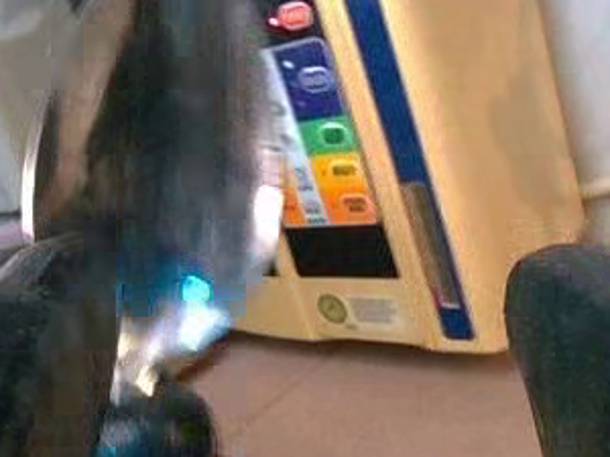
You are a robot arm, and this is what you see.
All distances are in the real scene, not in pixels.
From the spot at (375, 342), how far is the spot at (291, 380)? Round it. 6 cm
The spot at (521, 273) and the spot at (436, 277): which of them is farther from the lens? the spot at (436, 277)
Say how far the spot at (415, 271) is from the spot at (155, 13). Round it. 31 cm
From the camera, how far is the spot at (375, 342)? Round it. 52 cm
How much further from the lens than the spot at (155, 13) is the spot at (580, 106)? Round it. 38 cm
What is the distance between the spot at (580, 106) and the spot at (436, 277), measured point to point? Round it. 17 cm
